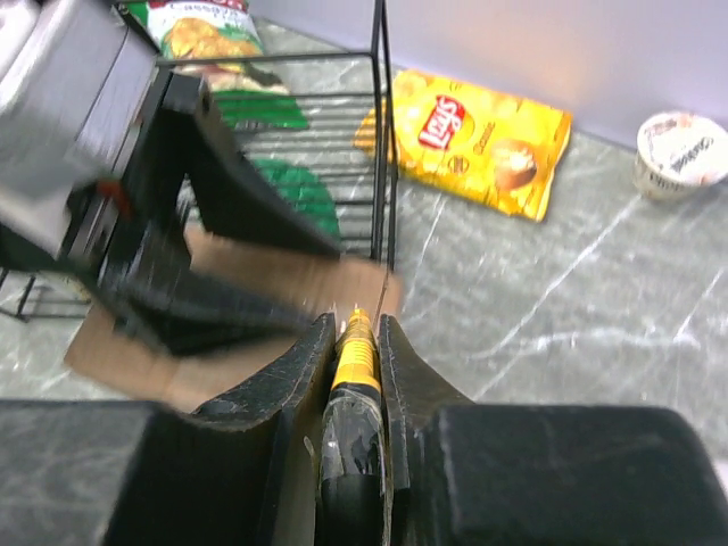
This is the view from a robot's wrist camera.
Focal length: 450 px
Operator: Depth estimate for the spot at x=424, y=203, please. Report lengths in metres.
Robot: Approximately 0.531 metres.
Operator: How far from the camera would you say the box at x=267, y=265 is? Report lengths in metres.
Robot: The box at x=267, y=265 sits about 0.264 metres away.
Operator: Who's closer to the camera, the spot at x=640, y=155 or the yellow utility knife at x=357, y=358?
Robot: Closer: the yellow utility knife at x=357, y=358
